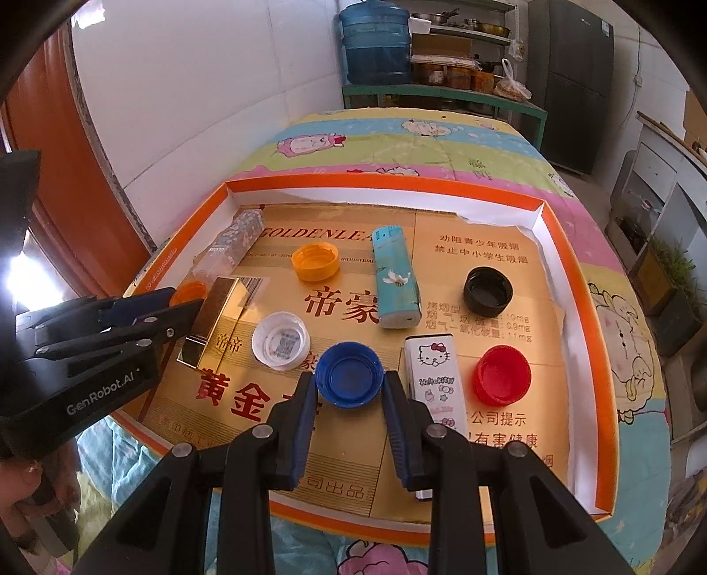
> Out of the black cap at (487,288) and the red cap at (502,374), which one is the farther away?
The black cap
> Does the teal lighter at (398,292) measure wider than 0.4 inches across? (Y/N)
Y
